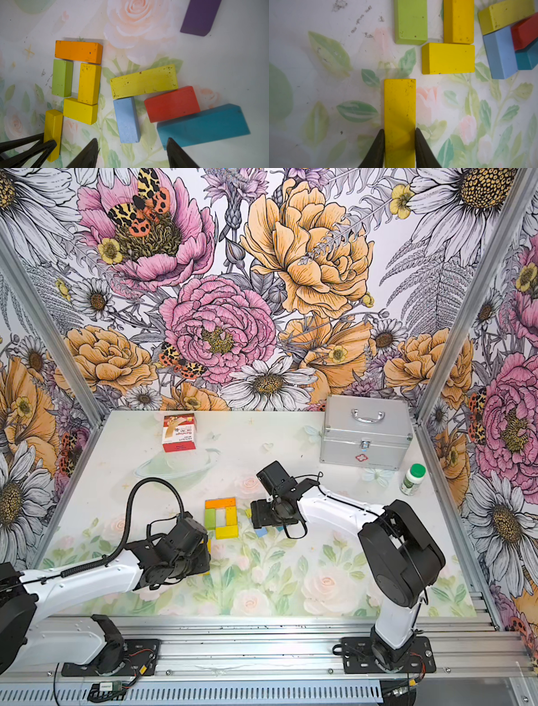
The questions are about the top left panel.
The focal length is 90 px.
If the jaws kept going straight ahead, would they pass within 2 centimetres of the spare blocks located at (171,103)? nope
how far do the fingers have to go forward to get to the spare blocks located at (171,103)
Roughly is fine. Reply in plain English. Close to 3 centimetres.
